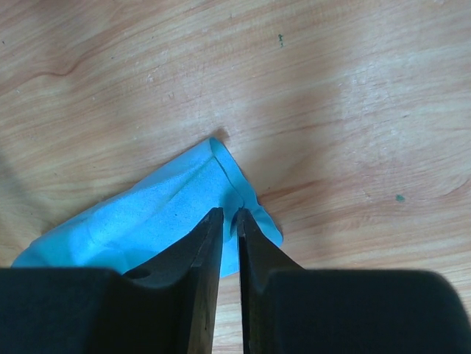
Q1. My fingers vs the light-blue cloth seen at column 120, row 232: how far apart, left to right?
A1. Left: 0.056 metres

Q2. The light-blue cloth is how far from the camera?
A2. 0.161 metres

